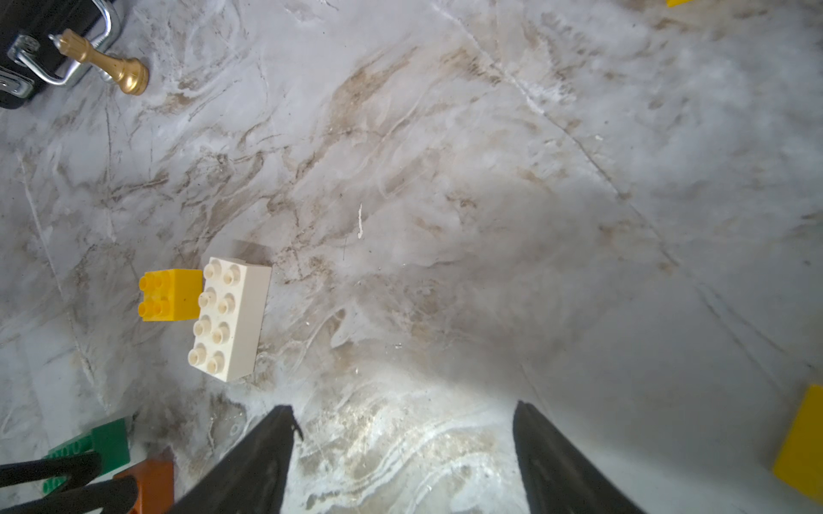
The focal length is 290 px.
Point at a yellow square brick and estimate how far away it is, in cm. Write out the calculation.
Position in the image: (172, 288)
Edges: (169, 270), (171, 320)
Apparent size = sqrt((171 - 169)**2 + (320 - 270)**2) = 50 px
Physical size ~ 3.1 cm
Depth = focal length * physical size / apparent size = 290 * 3.1 / 50 = 18.0 cm
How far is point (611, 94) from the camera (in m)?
0.124
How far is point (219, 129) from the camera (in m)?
0.211
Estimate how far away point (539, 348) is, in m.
0.127
